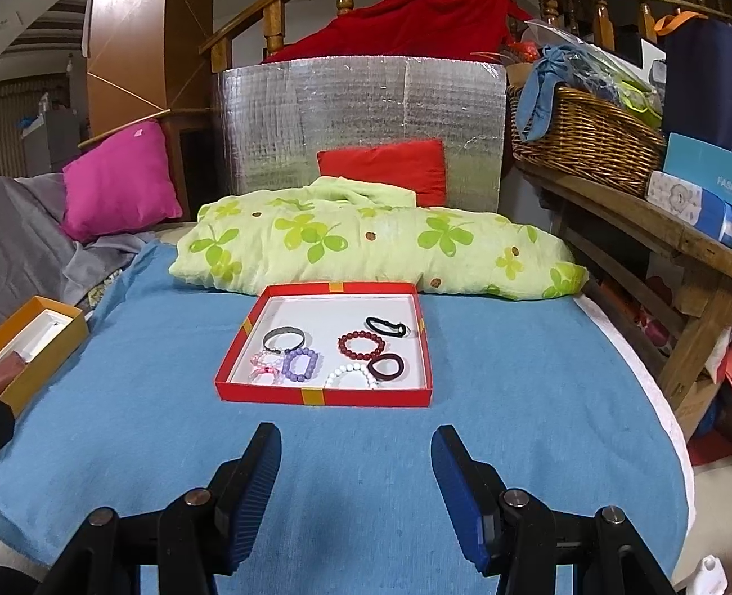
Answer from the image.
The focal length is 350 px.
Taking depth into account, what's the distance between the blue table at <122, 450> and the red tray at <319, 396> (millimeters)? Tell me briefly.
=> I get 267 mm.
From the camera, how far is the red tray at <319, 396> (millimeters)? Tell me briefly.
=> Depth: 389 mm.
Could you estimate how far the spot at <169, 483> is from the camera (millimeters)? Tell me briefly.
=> 293 mm or so.
